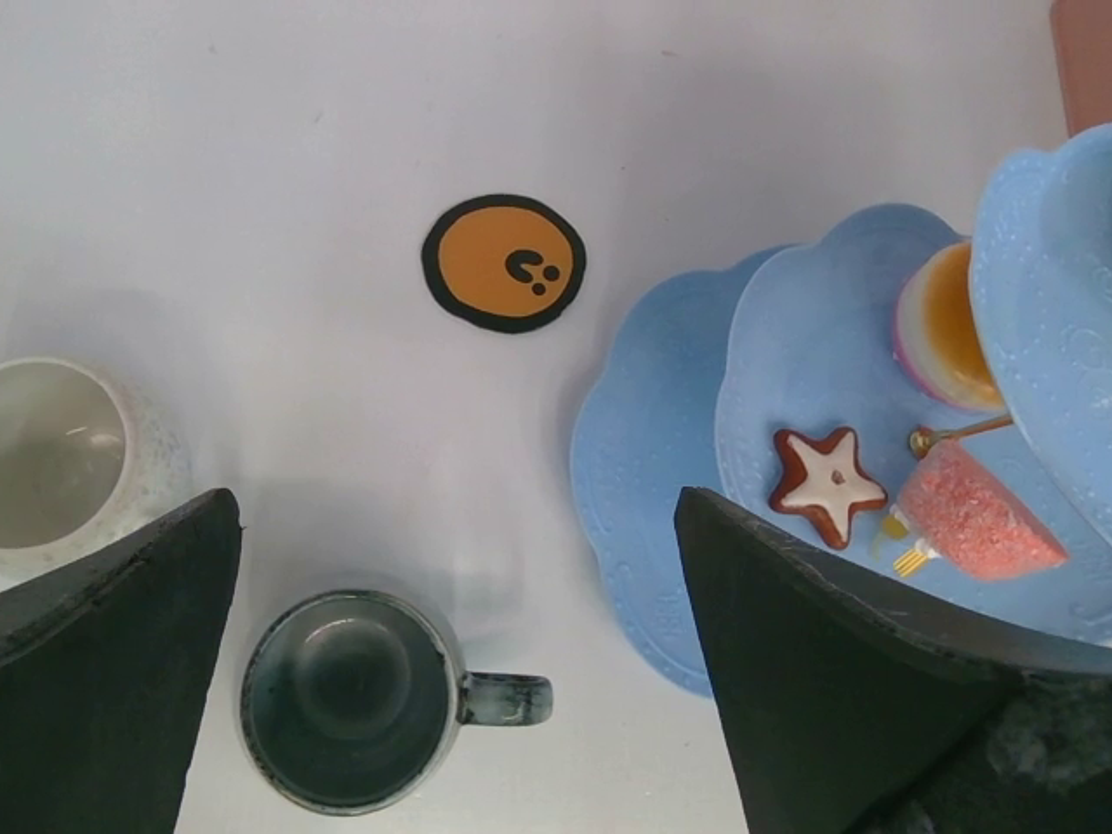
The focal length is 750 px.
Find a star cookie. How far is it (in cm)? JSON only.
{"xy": [827, 487], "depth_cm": 28.7}
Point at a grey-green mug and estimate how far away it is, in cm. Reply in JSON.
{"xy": [362, 695], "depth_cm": 34.6}
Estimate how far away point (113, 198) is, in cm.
39.1
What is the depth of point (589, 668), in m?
0.37
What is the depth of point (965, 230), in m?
0.46
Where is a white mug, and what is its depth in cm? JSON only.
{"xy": [49, 456], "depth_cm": 34.4}
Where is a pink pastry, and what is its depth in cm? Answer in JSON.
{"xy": [975, 525], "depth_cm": 25.6}
